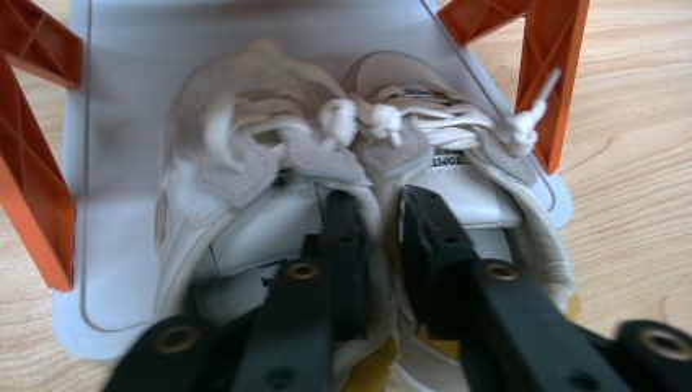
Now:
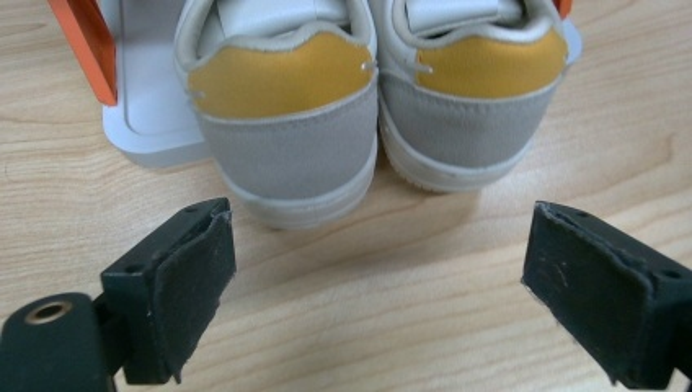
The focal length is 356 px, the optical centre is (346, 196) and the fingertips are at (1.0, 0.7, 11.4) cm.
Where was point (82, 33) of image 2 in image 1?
[32, 213]
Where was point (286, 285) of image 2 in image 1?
out of view
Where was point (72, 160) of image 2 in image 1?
[7, 359]
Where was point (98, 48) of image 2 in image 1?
[55, 212]
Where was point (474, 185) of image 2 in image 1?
out of view
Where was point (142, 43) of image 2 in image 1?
[110, 198]
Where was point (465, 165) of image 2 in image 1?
out of view
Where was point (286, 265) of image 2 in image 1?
out of view
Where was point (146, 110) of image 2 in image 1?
[109, 293]
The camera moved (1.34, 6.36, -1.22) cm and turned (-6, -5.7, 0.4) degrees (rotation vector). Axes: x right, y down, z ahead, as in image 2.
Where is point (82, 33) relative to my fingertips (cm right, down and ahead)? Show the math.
In image 1: (32, 213)
Lens distortion: small
Without the rotation = (32, 213) rotated by (6, 5.7, -0.4) degrees = (90, 178)
Shift in y = 178 − 33 = 145 px
Pixels from centre = 178 − 196 = -18 px
Depth = (focal length × move down − pixels from centre × move ahead) / shift = (356 × 6.36 − (-18) × (-1.22)) / 145 = (2264.16 − 21.96) / 145 = 2242.2 / 145 = 15.5 cm
Right of the camera ≈ -11.7 cm
Down from the camera ≈ -7.1 cm
Offset = (right, down, depth) − fingertips = (-11.7, -7.1, 15.5) − (1.0, 0.7, 11.4) = (-12.7, -7.8, 4.1) cm
Would the fingertips close on that exact spot? no
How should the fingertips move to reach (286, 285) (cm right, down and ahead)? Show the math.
In image 1: out of view, so can't triangulate
Depth ≈ 14.3 cm
Right of the camera = (x − centre x) × depth / focal length = (286 − 346) × 14.3 / 356 = -2.4 cm
Down from the camera = (y − centre y) × depth / focal length = (285 − 196) × 14.3 / 356 = 3.6 cm
Offset = (right, down, depth) − fingertips = (-2.4, 3.6, 14.3) − (1.0, 0.7, 11.4) = (-3.4, 2.9, 2.9) cm
Would the fingertips close on that exact spot? no
